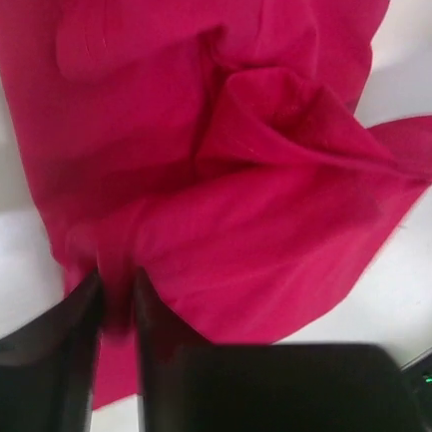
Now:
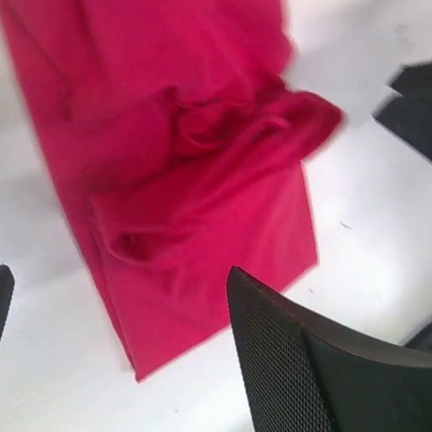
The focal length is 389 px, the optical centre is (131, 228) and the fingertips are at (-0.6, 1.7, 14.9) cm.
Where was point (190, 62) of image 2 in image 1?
out of view
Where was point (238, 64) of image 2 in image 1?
[312, 10]
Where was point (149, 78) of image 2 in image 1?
[184, 7]
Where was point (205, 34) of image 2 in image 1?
out of view
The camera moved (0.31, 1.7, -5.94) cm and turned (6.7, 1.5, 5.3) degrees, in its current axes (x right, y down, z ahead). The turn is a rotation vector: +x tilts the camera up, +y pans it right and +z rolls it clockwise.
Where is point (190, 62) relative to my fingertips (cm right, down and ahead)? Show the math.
Same point in image 1: out of view, so can't triangulate
Depth ~ 21.3 cm
Right of the camera = (x - centre x) * depth / focal length = (190 - 131) * 21.3 / 389 = 3.2 cm
Down from the camera = (y - centre y) * depth / focal length = (62 - 228) * 21.3 / 389 = -9.1 cm
From the fingertips = (right, down, depth) - fingertips = (3.2, -9.1, 21.3) - (-0.6, 1.7, 14.9) = (3.8, -10.8, 6.4) cm
Would closing now pinch that exact spot? no
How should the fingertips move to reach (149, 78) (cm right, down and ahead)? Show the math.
Same point in image 1: (184, 7)
Lens distortion: small
Without the rotation = (184, 7) rotated by (-6.7, -1.5, -5.3) degrees = (154, 61)
Parallax in y = 61 - 78 = -17 px
Pixels from centre = 61 - 228 = -167 px
Depth = (focal length * move down - pixels from centre * move ahead) / parallax = (389 * 1.7 - (-167) * (-5.94)) / (-17) = (661.3 - 991.98) / (-17) = -330.68 / (-17) = 19.5 cm
Right of the camera = (x - centre x) * depth / focal length = (149 - 131) * 19.5 / 389 = 0.9 cm
Down from the camera = (y - centre y) * depth / focal length = (78 - 228) * 19.5 / 389 = -7.5 cm
From the fingertips = (right, down, depth) - fingertips = (0.9, -7.5, 19.5) - (-0.6, 1.7, 14.9) = (1.5, -9.2, 4.6) cm
Would closing now pinch that exact spot? no
